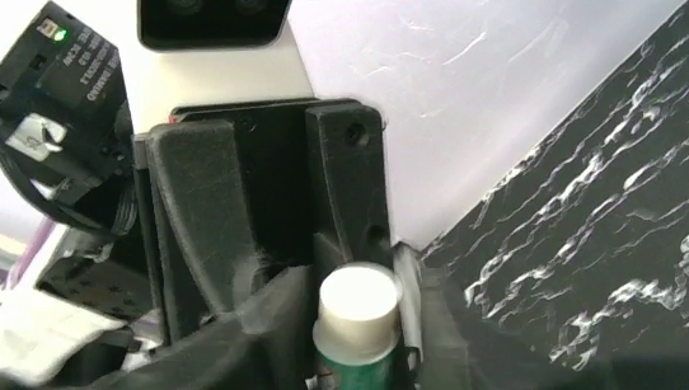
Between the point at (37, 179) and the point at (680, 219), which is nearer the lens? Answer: The point at (37, 179)
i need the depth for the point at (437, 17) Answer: 62.7 cm
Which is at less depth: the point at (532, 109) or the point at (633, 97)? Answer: The point at (633, 97)
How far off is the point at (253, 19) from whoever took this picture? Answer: 16.7 cm
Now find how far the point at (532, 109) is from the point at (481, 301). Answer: 26.1 cm
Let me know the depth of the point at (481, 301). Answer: 63.4 cm
